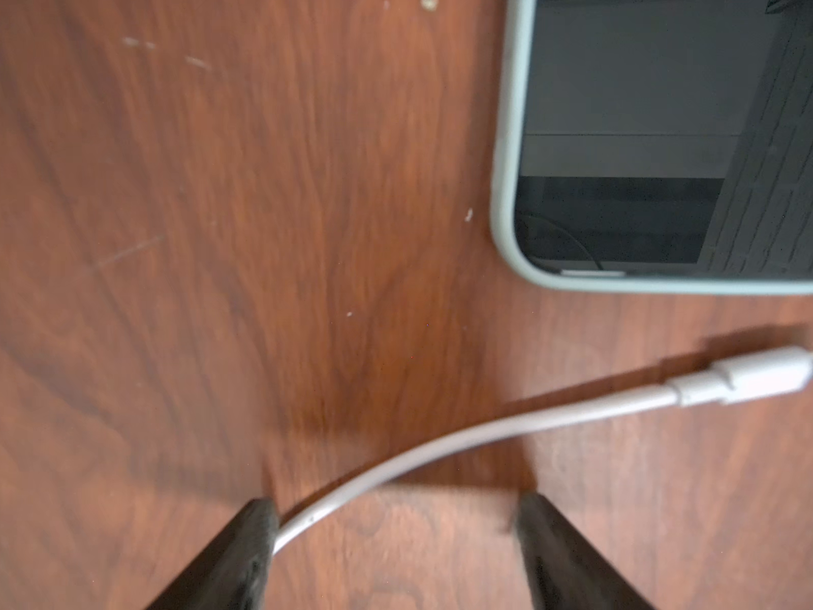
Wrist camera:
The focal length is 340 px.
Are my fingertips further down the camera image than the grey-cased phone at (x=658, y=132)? yes
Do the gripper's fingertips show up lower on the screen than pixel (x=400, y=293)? yes
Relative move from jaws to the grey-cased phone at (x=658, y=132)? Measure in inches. right by 1.8 inches, up by 3.4 inches, forward by 0.2 inches
